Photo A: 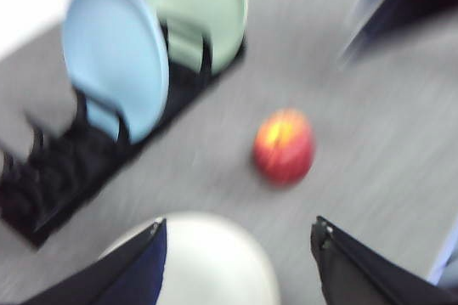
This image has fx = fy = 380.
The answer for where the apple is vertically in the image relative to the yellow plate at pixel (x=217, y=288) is up.
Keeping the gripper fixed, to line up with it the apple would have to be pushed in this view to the left.
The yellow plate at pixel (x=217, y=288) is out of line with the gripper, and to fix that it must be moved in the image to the right.
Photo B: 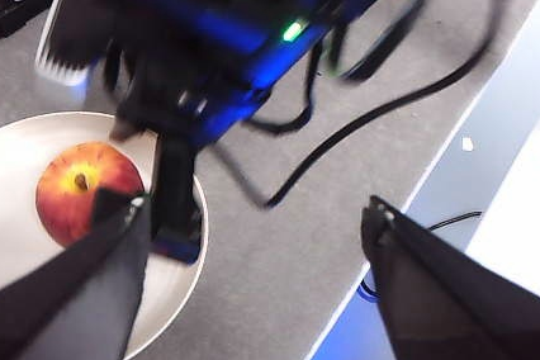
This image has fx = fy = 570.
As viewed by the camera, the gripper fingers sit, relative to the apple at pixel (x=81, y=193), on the right.
